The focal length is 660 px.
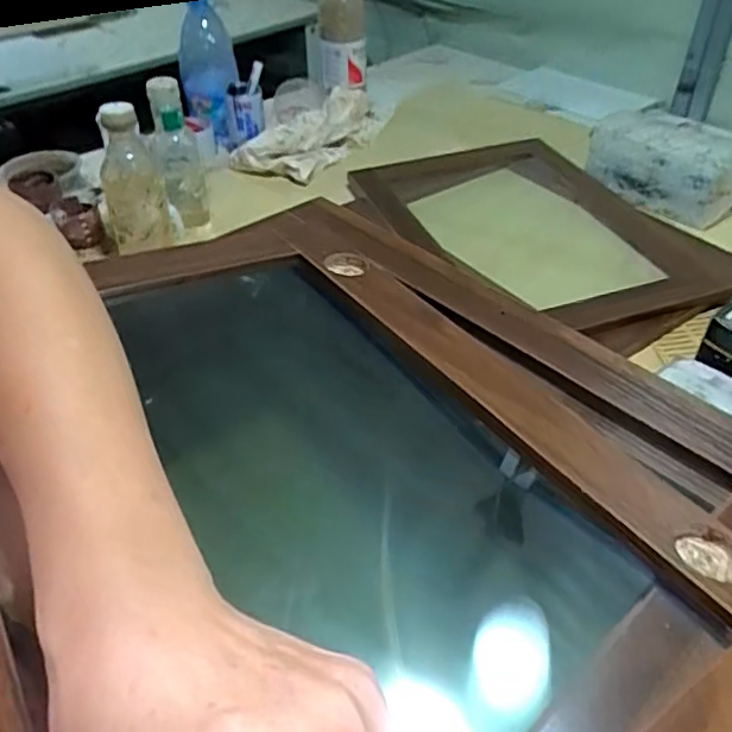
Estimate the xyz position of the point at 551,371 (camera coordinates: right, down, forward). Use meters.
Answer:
(0.126, 0.004, 0.448)

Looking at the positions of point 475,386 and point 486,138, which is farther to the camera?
point 486,138

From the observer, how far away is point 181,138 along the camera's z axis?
911mm

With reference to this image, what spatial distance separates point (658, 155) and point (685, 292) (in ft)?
0.839

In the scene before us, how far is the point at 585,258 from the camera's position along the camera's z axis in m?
1.097

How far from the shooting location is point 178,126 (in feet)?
2.990

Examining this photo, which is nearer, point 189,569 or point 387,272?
point 189,569

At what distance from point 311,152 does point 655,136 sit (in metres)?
0.545

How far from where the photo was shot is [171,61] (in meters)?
1.349

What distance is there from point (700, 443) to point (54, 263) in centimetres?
36.4

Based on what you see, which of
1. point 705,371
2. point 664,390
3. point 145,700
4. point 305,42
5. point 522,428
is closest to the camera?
point 145,700

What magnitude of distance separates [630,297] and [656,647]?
570 millimetres

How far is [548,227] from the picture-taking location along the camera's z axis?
1054mm

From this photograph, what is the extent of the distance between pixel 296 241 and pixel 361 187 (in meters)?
0.546

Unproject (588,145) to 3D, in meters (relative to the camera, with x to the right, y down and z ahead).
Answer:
(0.343, -0.340, 1.018)

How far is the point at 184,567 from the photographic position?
0.207 metres

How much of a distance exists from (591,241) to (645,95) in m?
0.431

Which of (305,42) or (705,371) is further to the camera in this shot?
(305,42)

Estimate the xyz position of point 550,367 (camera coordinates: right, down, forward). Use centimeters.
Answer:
(12.6, 0.1, 45.0)

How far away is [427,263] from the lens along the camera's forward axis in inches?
21.70

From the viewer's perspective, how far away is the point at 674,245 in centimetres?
96.7

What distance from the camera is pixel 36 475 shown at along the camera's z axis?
215 millimetres

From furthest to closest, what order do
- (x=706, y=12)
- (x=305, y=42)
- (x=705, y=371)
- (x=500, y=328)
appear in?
(x=305, y=42) → (x=706, y=12) → (x=705, y=371) → (x=500, y=328)
